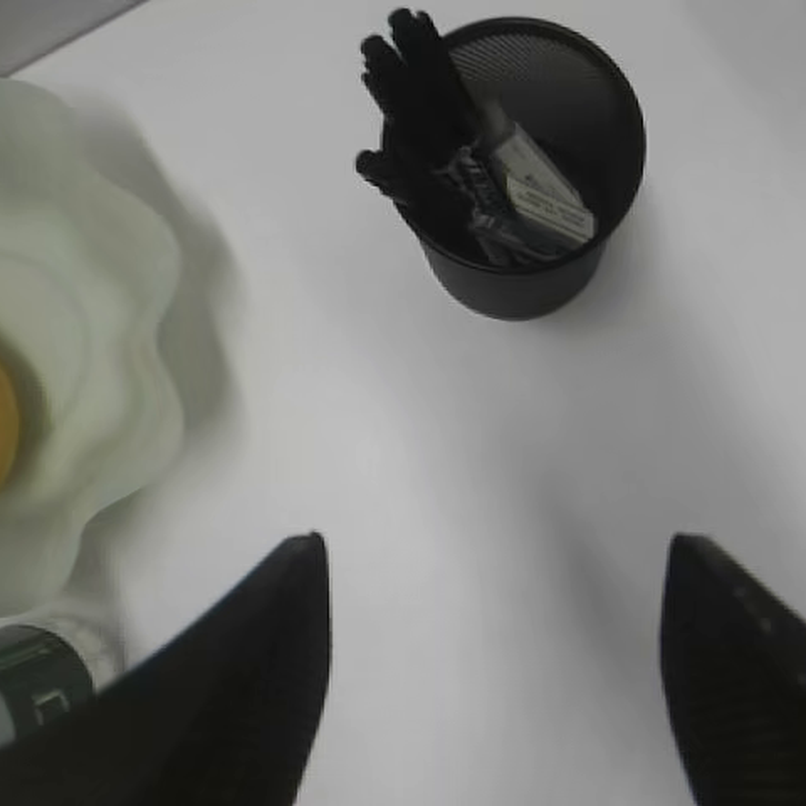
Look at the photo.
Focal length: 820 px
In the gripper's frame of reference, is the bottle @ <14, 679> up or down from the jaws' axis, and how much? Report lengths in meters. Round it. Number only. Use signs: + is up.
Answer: -0.12
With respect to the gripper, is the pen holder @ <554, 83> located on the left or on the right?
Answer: right
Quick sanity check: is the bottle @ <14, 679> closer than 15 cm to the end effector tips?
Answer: No
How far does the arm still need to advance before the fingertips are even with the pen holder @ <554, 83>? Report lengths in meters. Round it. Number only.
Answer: 0.18
